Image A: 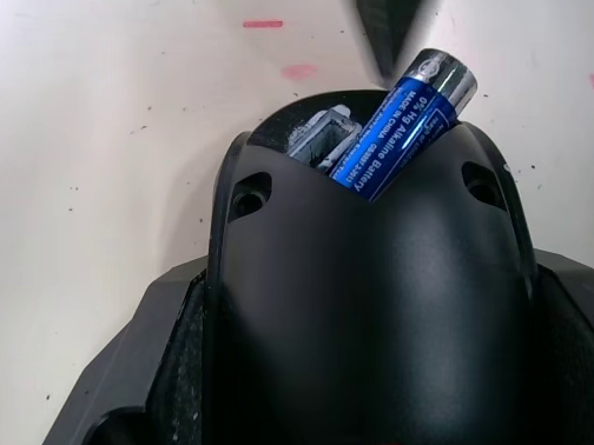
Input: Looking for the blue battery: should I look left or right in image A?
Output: Right
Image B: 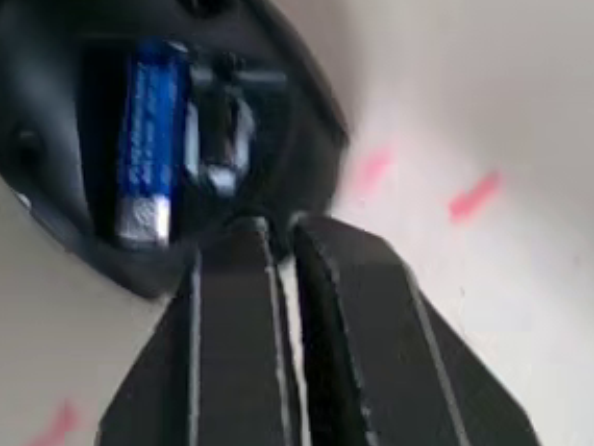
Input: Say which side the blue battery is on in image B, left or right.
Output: Left
